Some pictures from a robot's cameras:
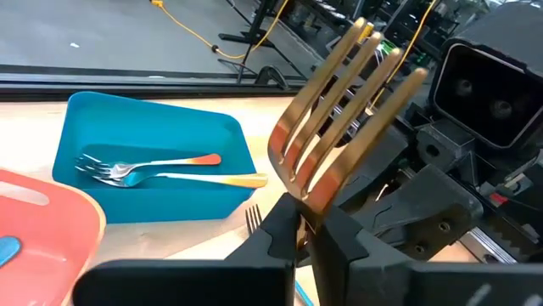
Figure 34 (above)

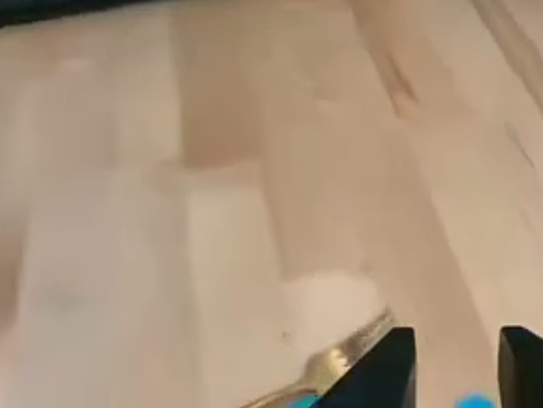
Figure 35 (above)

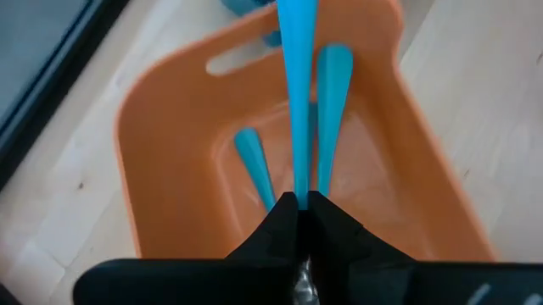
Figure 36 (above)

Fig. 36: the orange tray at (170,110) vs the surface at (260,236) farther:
The orange tray at (170,110)
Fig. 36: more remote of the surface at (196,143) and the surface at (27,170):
The surface at (27,170)
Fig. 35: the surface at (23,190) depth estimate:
41.1 cm
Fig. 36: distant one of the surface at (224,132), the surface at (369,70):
The surface at (224,132)
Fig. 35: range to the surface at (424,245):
33.0 cm
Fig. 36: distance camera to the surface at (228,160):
19.7 cm
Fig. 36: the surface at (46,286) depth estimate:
21.1 cm
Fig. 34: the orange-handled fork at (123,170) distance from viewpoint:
30.9 cm
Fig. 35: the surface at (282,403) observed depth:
28.6 cm
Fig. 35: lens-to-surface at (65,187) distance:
40.8 cm
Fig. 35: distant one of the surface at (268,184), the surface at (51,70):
The surface at (51,70)
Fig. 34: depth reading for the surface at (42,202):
20.3 cm
